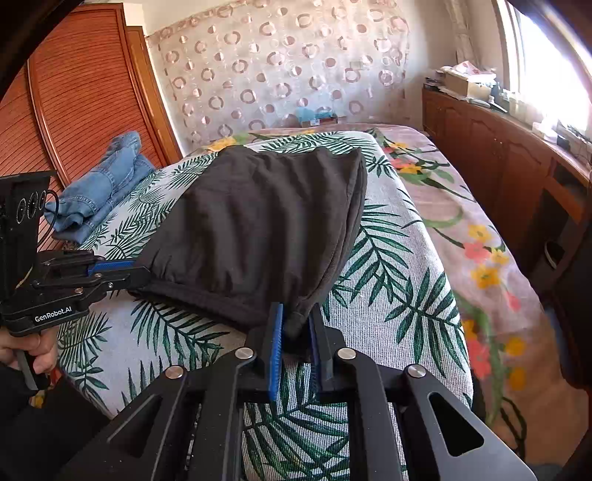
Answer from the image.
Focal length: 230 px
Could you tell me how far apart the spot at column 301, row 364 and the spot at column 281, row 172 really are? around 22.5 centimeters
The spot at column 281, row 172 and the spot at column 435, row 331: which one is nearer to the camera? the spot at column 435, row 331
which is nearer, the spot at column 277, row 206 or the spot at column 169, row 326 the spot at column 169, row 326
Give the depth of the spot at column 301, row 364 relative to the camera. around 12.1 centimeters
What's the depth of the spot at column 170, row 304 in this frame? around 16.9 centimeters
